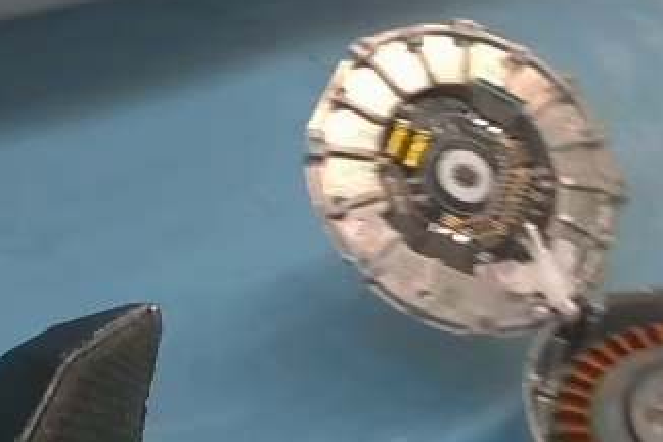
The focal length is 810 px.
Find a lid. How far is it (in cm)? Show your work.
Location: (467, 187)
Endpoints: (317, 106), (606, 250)
Apparent size = √((606 − 317)² + (250 − 106)²) = 323 px
True size ≈ 7.8 cm
Depth = focal length × true size / apparent size = 810 × 7.8 / 323 = 19.6 cm
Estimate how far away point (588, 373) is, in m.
0.189
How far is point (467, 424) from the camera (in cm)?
22.3
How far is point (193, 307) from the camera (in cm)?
26.4
